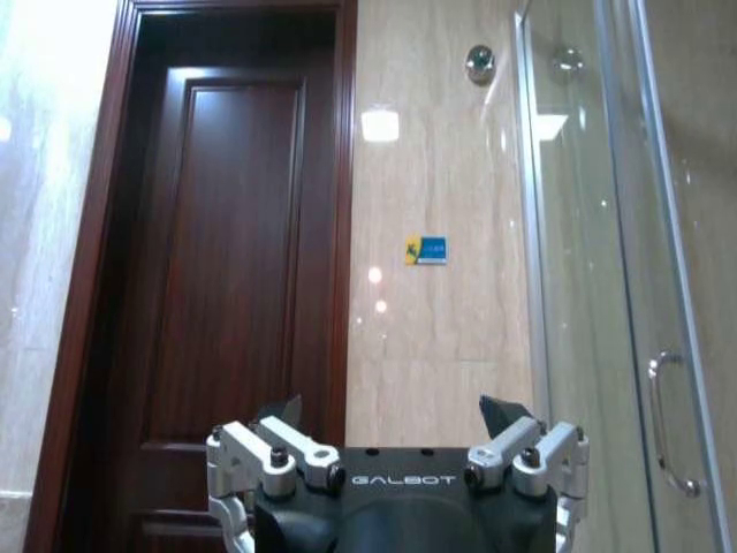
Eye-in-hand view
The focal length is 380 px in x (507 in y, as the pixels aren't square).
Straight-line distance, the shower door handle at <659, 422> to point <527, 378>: 43.1 centimeters.
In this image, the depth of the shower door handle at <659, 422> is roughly 56.8 centimeters.
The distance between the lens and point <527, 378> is 99.8 centimeters.
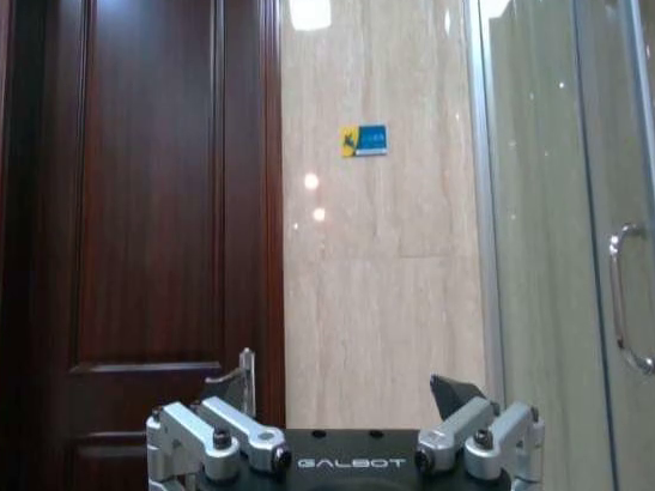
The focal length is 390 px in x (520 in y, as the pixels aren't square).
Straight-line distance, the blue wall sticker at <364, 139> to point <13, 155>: 95.8 centimeters.
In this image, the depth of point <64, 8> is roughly 118.8 centimeters.
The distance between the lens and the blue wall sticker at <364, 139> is 104.2 centimeters.
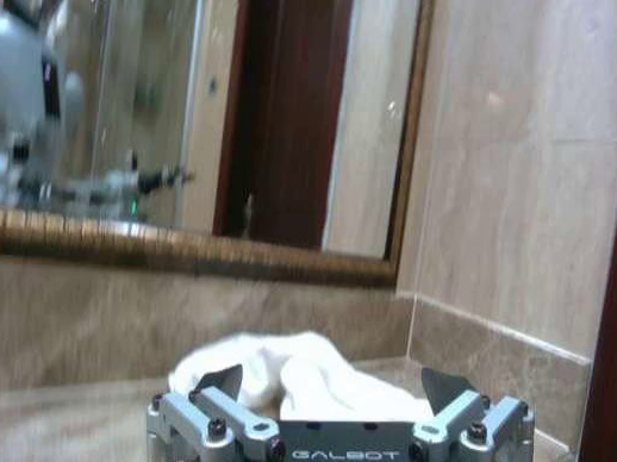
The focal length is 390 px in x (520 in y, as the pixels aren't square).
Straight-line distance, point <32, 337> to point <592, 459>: 82.2 centimeters.
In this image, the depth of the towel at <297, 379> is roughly 52.6 centimeters.
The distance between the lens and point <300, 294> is 70.8 centimeters.
